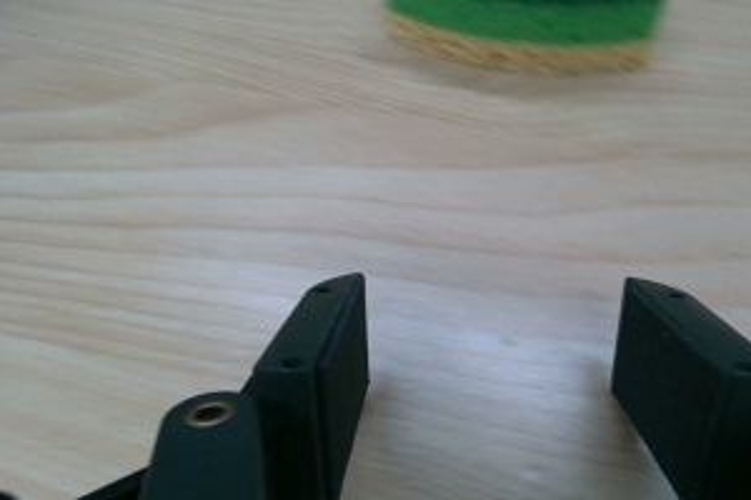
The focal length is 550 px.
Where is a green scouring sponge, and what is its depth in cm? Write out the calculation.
Location: (539, 36)
Endpoints: (394, 36), (652, 36)
Apparent span = 652 - 394 = 258 px
Real span ≈ 7.4 cm
Depth = focal length · real span / apparent span = 550 · 7.4 / 258 = 15.8 cm
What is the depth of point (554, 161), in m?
0.141
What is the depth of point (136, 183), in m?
0.141
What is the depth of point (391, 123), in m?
0.149
